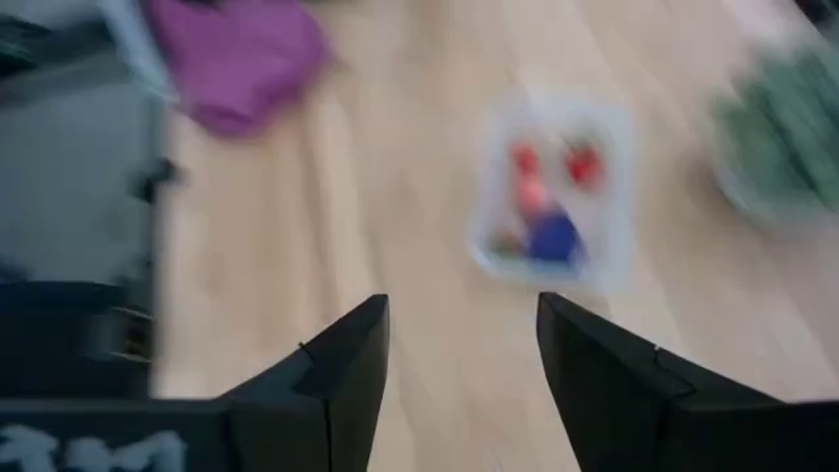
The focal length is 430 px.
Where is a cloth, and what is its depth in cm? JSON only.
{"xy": [239, 57], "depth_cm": 50.5}
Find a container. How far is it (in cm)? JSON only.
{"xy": [553, 192], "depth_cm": 41.0}
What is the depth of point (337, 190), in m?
0.45
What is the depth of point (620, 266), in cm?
37.5
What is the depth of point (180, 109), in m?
0.53
